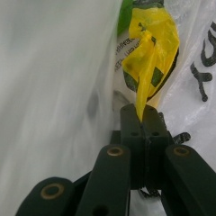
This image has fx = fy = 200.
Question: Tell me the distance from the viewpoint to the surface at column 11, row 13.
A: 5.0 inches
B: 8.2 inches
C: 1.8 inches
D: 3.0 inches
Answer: A

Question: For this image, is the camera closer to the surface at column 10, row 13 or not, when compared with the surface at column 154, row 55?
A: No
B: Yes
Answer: A

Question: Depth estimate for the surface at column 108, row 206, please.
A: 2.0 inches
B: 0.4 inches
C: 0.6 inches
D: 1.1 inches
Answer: A

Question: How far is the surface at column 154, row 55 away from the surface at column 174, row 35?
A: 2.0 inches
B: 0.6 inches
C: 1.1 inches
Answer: B

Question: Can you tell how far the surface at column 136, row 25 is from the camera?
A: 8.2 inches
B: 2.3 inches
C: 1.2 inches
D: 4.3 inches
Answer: D

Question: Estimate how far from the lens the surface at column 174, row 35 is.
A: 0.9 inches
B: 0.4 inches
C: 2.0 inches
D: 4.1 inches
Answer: D

